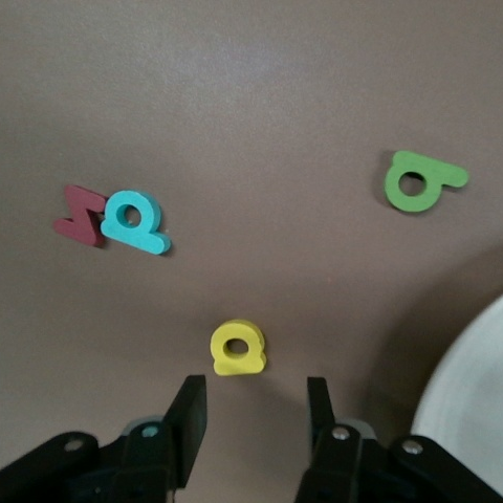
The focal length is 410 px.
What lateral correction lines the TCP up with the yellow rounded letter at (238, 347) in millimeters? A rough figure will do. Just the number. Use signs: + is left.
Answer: 11
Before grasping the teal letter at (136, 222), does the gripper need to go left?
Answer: yes
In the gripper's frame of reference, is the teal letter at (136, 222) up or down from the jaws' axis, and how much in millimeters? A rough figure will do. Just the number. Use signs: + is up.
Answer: 70
